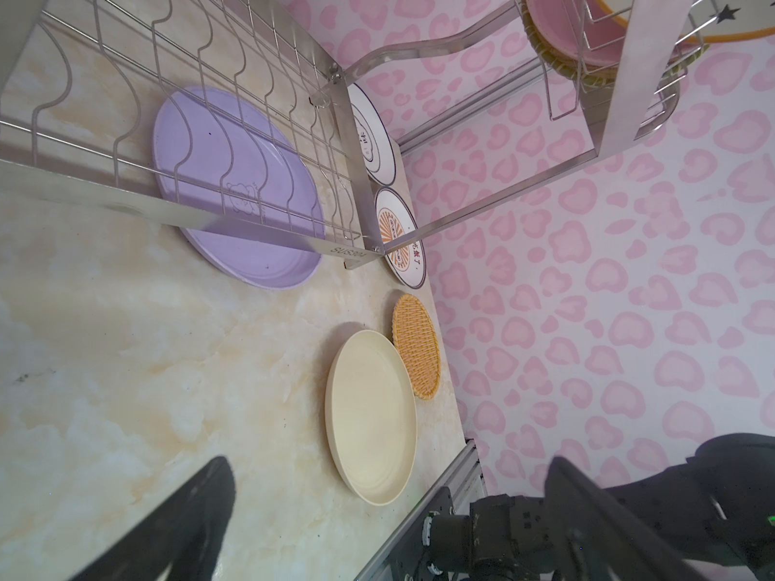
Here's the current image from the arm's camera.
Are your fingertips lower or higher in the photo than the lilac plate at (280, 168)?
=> In the photo, the fingertips appear lower than the lilac plate at (280, 168).
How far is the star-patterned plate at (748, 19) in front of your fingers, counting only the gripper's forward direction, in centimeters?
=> The star-patterned plate at (748, 19): 21.6cm.
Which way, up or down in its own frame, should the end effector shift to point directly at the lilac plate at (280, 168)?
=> For pointing at the lilac plate at (280, 168), the required vertical shift in the tool frame is up.
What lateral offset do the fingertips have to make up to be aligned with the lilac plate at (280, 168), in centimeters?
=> For the lilac plate at (280, 168): 12.1cm to the left.
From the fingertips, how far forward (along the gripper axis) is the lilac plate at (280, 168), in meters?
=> Around 0.349m to go.
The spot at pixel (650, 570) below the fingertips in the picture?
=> Yes.
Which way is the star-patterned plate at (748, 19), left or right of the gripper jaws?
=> Confirmed: right.
